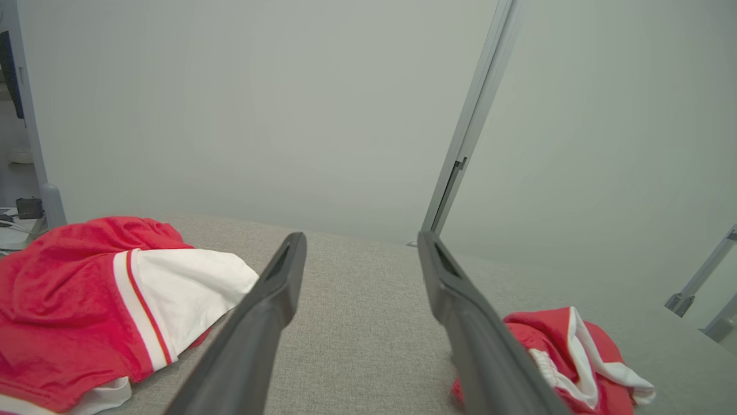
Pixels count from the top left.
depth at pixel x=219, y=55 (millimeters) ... 579
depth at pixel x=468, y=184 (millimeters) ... 759
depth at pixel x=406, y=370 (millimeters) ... 254
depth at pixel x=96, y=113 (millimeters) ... 602
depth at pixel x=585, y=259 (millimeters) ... 881
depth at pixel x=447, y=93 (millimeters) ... 652
